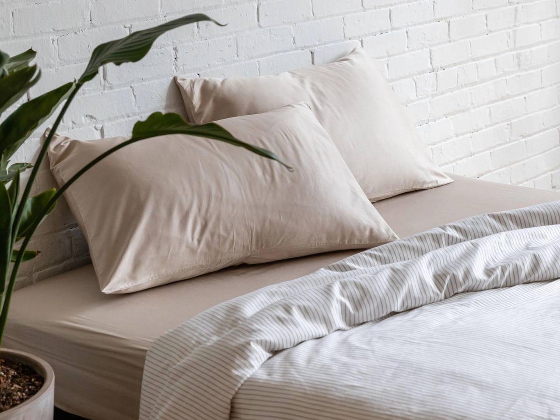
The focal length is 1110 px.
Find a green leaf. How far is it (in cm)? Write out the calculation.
Location: (187, 128)
Edge pixels: (138, 121), (292, 169)
Span in the image = √((292 − 138)² + (169 − 121)²) = 161 px
Physical span ≈ 24.5 cm
Distance = focal length × physical span ÷ span in the image = 1110 × 24.5 ÷ 161 = 168.9 cm
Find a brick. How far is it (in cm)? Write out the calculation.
Location: (87, 42)
Edge pixels: (58, 52), (125, 28)
Span in the image = √((125 − 58)² + (52 − 28)²) = 71 px
Physical span ≈ 16.4 cm
Distance = focal length × physical span ÷ span in the image = 1110 × 16.4 ÷ 71 = 256.4 cm
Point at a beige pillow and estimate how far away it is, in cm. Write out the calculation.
Location: (214, 201)
Edge pixels: (74, 209), (362, 192)
Span in the image = √((362 − 74)² + (209 − 192)²) = 289 px
Physical span ≈ 63.0 cm
Distance = focal length × physical span ÷ span in the image = 1110 × 63.0 ÷ 289 = 242.0 cm
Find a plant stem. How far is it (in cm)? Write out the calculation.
Location: (38, 163)
Edge pixels: (0, 342), (76, 84)
Span in the image = √((76 − 0)² + (342 − 84)²) = 269 px
Physical span ≈ 42.1 cm
Distance = focal length × physical span ÷ span in the image = 1110 × 42.1 ÷ 269 = 173.7 cm
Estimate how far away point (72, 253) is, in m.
2.600
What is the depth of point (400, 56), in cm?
342.1
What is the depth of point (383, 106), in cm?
297.6
